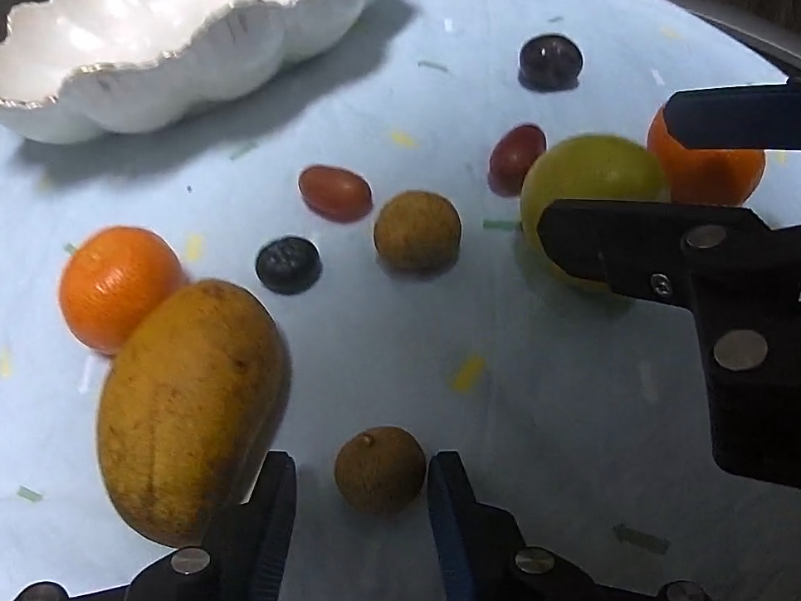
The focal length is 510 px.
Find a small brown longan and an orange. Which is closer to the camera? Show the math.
Small brown longan: pixel (383, 462), depth ≈ 11.1 cm
Orange: pixel (124, 271), depth ≈ 14.9 cm
Compare the depths: 11.1 < 14.9
Answer: small brown longan
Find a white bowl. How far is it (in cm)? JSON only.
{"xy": [101, 39], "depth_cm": 29.3}
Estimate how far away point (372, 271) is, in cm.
16.9
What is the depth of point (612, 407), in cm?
13.1
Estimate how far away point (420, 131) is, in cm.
20.1
